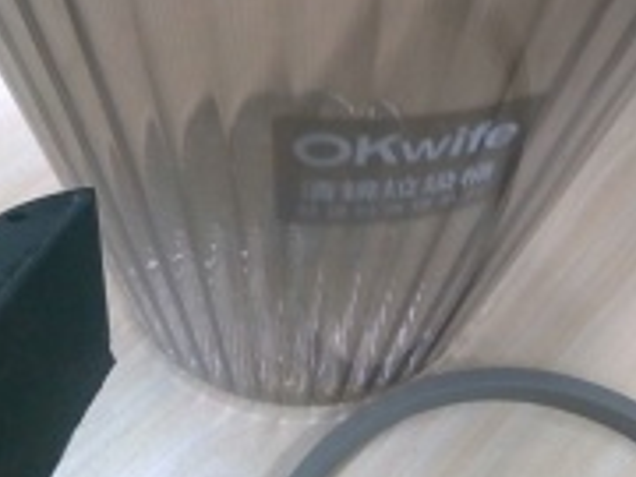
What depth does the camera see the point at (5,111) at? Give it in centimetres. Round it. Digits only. 37
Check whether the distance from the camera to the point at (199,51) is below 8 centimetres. No.
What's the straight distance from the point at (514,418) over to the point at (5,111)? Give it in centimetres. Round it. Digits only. 28
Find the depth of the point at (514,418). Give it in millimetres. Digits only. 314
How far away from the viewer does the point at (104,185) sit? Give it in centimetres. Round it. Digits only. 18
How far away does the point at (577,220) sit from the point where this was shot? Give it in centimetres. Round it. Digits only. 36
